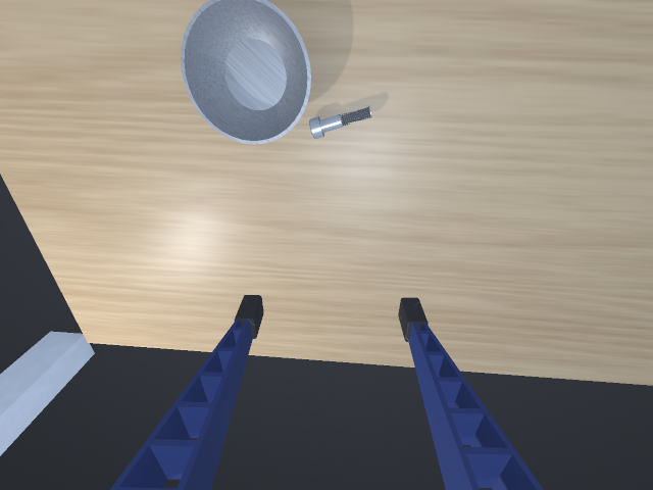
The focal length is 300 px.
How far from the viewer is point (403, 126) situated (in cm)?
28.7

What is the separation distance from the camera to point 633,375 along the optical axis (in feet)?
1.41

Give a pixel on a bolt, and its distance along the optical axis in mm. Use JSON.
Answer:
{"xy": [337, 121], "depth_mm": 275}

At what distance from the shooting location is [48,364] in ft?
4.45

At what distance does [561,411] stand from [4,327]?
2946 mm

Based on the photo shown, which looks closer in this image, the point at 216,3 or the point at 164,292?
the point at 216,3

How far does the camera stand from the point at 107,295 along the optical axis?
42.2 centimetres

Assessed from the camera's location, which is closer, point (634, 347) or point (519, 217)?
point (519, 217)

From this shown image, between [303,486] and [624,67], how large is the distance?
9.048 ft

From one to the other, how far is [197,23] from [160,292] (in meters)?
0.33

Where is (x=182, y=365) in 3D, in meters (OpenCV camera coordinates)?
(-0.775, 0.649, 1.600)

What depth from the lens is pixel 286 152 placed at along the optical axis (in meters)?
0.31

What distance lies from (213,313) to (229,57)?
319 mm

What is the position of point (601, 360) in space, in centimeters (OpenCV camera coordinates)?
(38.8, 16.3, 42.0)

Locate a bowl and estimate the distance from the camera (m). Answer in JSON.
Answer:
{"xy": [246, 69], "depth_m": 0.269}

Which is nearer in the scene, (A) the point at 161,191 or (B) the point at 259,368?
(A) the point at 161,191

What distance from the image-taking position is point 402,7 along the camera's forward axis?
0.24 m

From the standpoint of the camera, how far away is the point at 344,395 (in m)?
1.63

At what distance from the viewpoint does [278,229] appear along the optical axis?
352mm
